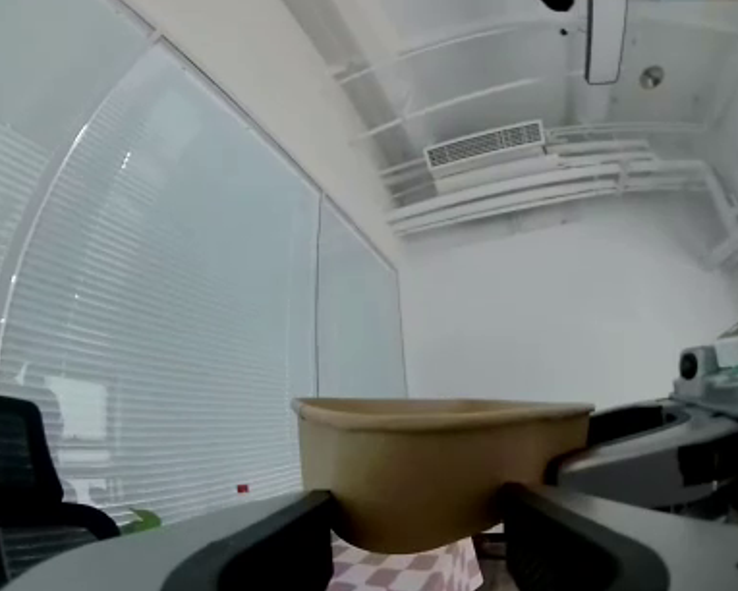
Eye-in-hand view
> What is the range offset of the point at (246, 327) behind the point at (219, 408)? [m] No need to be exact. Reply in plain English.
Something like 0.19 meters.
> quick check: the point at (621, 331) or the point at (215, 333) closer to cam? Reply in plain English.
The nearer one is the point at (215, 333).
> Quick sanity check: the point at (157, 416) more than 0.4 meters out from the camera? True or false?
True
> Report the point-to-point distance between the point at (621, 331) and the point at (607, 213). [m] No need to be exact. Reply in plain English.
I'd say 1.12 meters.
